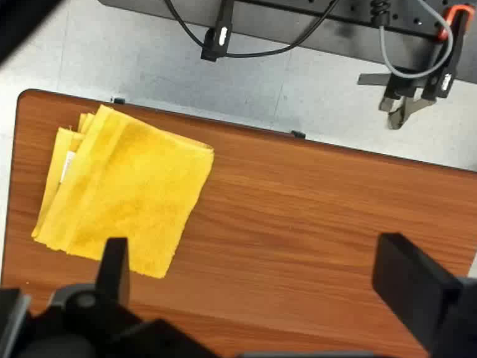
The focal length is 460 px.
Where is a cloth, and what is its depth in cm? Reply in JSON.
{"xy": [132, 187], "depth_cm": 52.1}
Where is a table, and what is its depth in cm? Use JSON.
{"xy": [305, 218], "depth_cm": 55.6}
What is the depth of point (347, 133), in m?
1.21
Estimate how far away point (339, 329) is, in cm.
60.1
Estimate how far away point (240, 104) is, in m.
1.19
